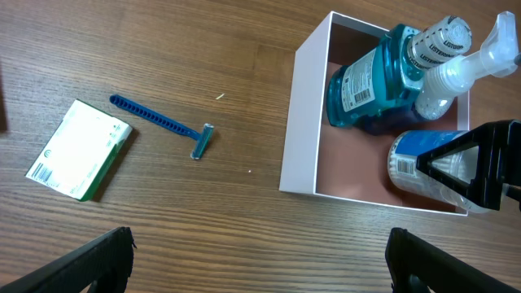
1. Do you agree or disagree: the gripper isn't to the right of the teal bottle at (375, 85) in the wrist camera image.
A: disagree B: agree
B
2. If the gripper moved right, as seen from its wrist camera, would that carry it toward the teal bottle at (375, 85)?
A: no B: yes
B
